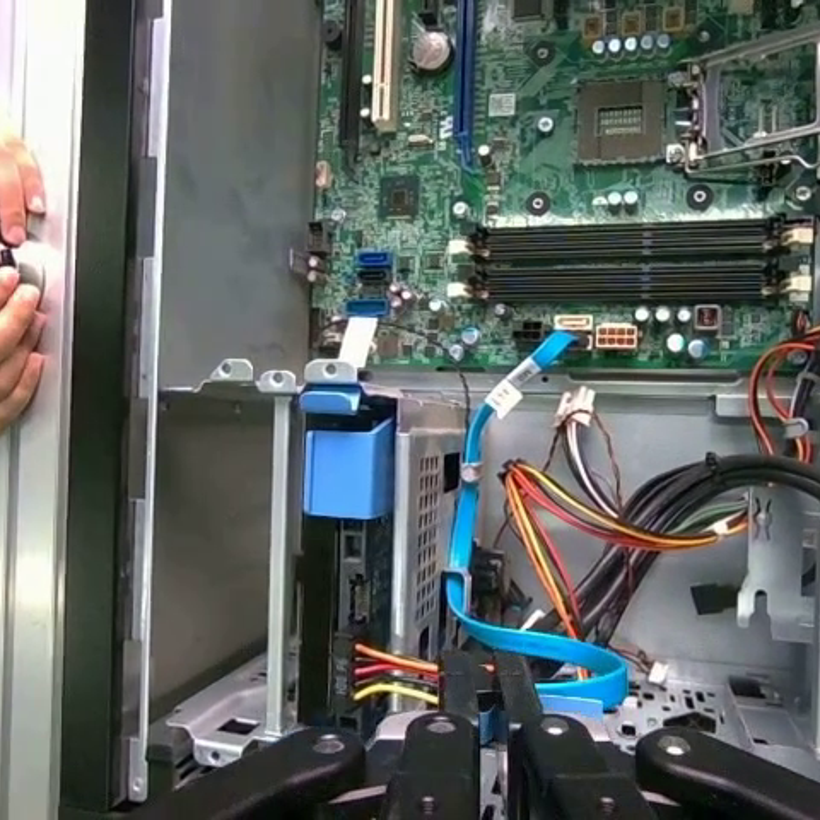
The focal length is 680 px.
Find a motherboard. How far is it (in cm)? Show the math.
Position in the image: (518, 188)
Opposite edges: (316, 185), (815, 185)
Apparent span = 815 - 316 = 499 px
Real span ≈ 24.0 cm
Depth = focal length · real span / apparent span = 680 · 24.0 / 499 = 32.7 cm
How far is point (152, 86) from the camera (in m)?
0.211
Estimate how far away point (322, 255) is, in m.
0.355
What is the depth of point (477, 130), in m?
0.338
